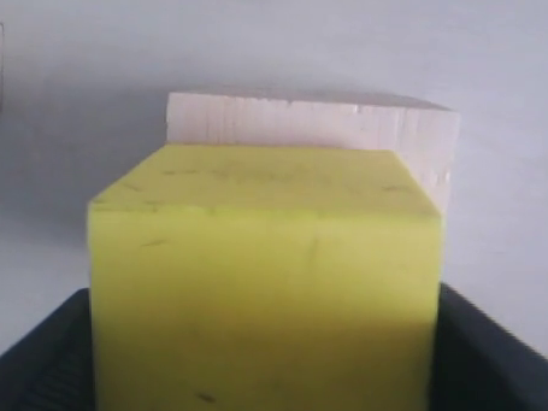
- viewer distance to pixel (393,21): 230 mm
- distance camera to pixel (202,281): 92 mm
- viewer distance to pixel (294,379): 84 mm
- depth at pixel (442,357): 95 mm
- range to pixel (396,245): 90 mm
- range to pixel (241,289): 92 mm
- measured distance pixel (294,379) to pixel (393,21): 180 mm
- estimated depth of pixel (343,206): 94 mm
